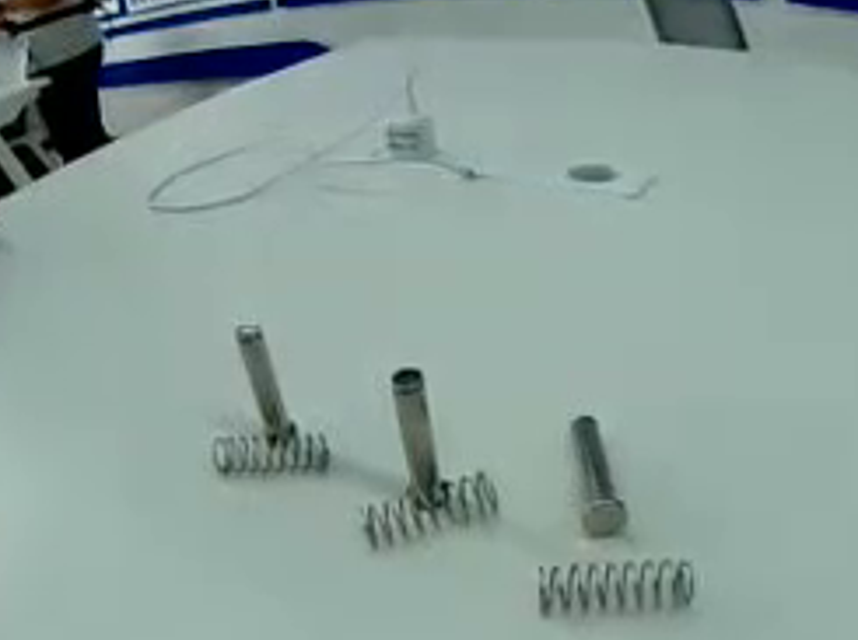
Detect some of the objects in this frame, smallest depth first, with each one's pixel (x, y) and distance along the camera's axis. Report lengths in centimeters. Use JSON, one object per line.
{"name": "metal spring", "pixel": [625, 585], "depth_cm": 23.3}
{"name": "metal pin", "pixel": [604, 515], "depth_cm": 25.6}
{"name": "metal pin", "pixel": [407, 386], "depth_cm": 26.1}
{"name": "metal spring", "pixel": [471, 498], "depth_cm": 28.4}
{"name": "metal pin", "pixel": [253, 347], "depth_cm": 29.8}
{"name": "metal spring", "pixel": [267, 452], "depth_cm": 31.6}
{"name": "white power adapter", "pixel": [407, 138], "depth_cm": 60.8}
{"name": "white cable", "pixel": [411, 141], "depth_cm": 60.8}

